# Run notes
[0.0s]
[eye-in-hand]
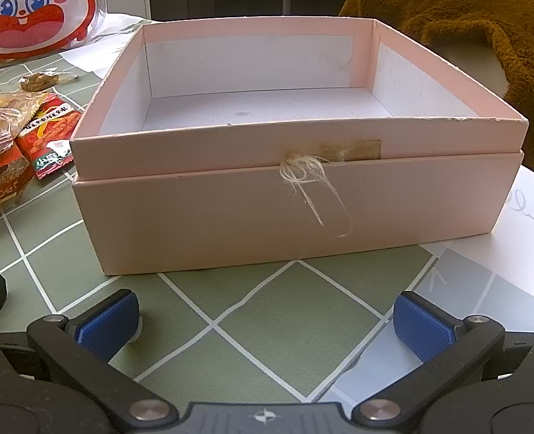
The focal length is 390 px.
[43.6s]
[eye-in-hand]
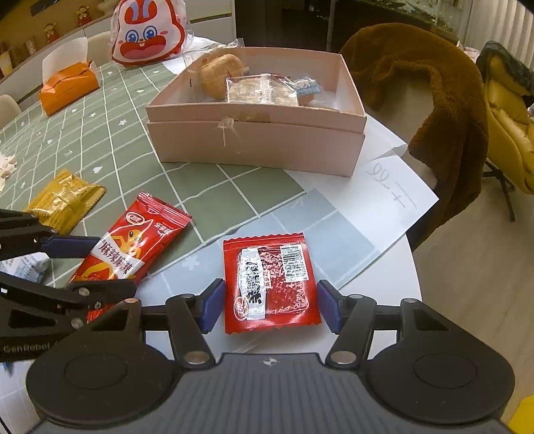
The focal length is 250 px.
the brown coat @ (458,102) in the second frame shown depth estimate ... 35.3cm
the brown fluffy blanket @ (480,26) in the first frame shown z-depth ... 46.0cm
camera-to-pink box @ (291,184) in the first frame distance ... 14.8cm
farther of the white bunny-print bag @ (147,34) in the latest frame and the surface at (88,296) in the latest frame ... the white bunny-print bag @ (147,34) in the latest frame
